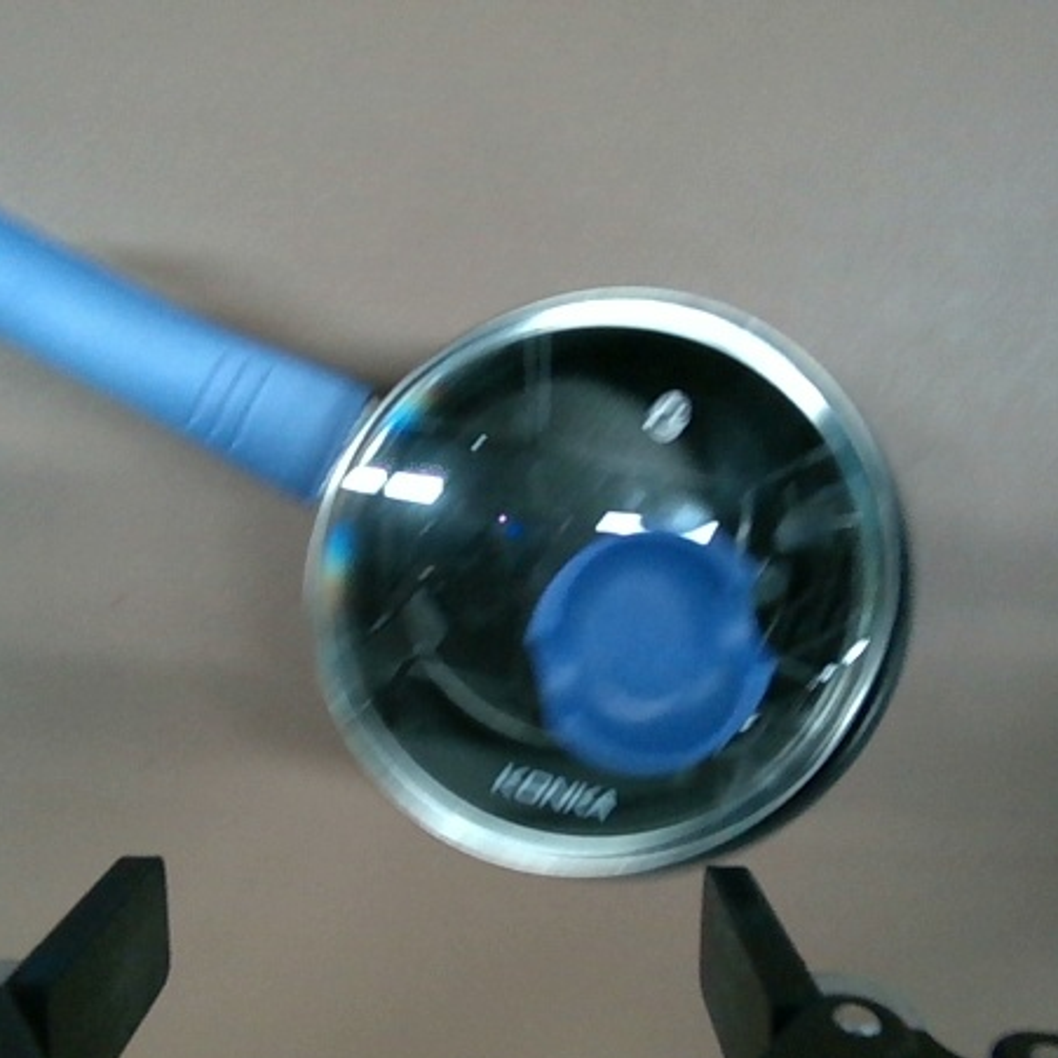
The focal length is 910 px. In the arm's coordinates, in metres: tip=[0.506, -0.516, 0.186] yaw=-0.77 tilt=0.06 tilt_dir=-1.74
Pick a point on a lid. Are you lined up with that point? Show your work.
Lid: pixel (608, 564)
Where the gripper would land: (446, 733)
Offset right in the image ≈ 0.042 m
Offset up in the image ≈ 0.056 m
Image right, in the arm's axes = (cos(yaw), sin(yaw)) = (cos(-0.77), sin(-0.77)) = (0.718, -0.696)
Image up, in the arm's axes = (-sin(yaw), cos(yaw)) = (0.696, 0.718)
Move = offset right · image right + offset up · image up = 0.042 · (0.718, -0.696) + 0.056 · (0.696, 0.718) = (0.069, 0.011) m
Goal = tip + move = (0.506, -0.516) + (0.069, 0.011) = (0.575, -0.505) m
Length of the move = √(0.069² + 0.011²) = 0.070 m
Lined up (within 0.02 m)? 0.070 ≥ 0.02, so no
